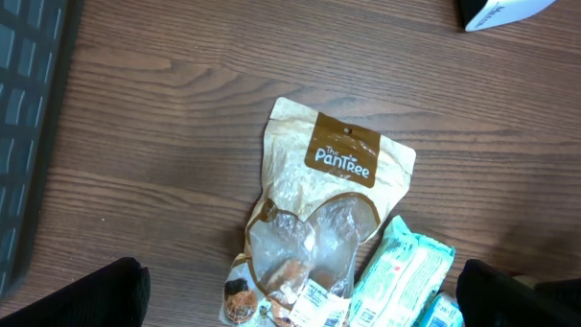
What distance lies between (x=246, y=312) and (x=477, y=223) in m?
0.257

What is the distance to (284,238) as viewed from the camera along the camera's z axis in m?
0.290

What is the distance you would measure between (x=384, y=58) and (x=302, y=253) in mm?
214

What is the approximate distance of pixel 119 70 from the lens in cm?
30.2

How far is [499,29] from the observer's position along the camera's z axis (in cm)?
33.3

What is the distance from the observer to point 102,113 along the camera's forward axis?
301 millimetres

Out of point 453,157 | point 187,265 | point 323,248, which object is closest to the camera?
point 323,248

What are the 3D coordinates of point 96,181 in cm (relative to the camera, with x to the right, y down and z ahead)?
(-18.8, 1.8, 30.1)

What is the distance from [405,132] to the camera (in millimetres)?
325

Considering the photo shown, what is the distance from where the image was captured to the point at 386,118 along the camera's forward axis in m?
0.323

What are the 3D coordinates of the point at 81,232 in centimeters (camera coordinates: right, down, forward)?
(-20.2, 6.7, 30.1)

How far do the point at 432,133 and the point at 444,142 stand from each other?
0.016m

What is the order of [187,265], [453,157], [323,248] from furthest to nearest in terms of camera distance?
[453,157] > [187,265] > [323,248]

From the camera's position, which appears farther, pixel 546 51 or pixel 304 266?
pixel 546 51

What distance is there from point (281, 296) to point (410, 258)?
0.129m

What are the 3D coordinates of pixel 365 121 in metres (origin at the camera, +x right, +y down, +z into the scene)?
(0.078, -0.044, 0.322)

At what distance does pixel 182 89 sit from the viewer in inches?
12.09

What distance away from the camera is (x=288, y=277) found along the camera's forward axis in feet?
0.948

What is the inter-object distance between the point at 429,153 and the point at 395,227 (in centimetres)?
8.9

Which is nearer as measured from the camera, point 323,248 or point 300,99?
point 323,248

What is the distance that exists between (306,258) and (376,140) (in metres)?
0.135

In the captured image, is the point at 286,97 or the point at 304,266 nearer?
the point at 304,266

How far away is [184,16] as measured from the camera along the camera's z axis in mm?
307
